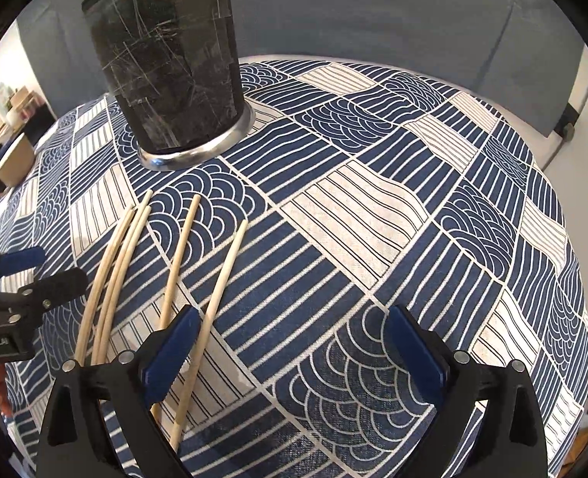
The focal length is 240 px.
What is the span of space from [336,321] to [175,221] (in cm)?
11.7

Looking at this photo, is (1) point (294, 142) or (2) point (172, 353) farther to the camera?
(1) point (294, 142)

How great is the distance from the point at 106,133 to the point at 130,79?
0.632 ft

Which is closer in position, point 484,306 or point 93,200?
point 484,306

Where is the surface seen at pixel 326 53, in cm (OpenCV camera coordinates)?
(4.8, -27.2, 26.6)

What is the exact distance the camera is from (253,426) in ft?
0.286

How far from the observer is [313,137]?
18.2 centimetres

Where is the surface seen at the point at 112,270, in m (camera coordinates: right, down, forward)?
(-0.124, 0.021, 0.126)

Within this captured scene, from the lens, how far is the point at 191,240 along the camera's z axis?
136mm

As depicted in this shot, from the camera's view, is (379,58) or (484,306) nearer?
(484,306)

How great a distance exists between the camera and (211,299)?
11.8 centimetres

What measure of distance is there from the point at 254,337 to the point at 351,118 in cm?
19.9

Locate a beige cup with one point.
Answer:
(13, 164)

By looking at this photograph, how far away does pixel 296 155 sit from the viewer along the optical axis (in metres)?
0.171

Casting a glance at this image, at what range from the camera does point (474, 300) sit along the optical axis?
0.114m

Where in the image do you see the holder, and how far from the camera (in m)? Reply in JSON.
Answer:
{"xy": [167, 74], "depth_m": 0.104}

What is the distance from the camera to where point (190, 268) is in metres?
0.127

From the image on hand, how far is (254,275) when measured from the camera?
0.413ft

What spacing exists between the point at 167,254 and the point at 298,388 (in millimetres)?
107
